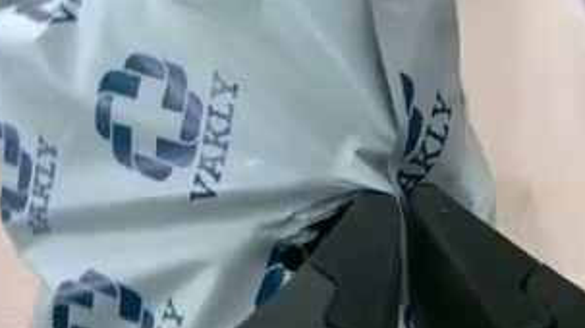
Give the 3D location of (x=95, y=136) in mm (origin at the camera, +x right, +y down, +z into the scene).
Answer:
(-39, -6, 128)

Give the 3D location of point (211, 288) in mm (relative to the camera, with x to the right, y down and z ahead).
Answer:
(-15, 23, 120)

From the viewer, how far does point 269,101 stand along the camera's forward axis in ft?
0.388

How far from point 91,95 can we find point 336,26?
5.1 cm

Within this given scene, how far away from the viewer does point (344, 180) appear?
11.3cm

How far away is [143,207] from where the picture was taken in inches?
4.90

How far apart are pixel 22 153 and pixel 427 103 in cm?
8.3

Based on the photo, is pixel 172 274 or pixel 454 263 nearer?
pixel 454 263

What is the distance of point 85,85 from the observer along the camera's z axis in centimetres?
12.7

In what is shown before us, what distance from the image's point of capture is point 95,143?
128 mm

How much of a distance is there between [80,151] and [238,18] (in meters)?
0.042

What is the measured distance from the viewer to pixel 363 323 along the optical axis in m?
0.062

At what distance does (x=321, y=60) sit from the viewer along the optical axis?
0.375ft

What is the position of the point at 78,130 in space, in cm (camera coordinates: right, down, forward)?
(-4.3, -0.7, 12.9)

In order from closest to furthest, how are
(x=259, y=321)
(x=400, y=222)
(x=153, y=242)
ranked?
(x=259, y=321), (x=400, y=222), (x=153, y=242)

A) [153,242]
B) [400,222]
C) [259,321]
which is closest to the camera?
[259,321]

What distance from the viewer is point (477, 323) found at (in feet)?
0.217

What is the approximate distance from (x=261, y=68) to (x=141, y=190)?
3.3 centimetres

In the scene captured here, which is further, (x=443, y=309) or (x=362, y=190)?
(x=362, y=190)

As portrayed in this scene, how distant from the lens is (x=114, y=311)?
12.6 cm

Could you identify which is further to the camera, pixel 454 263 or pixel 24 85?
pixel 24 85

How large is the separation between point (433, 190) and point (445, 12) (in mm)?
37
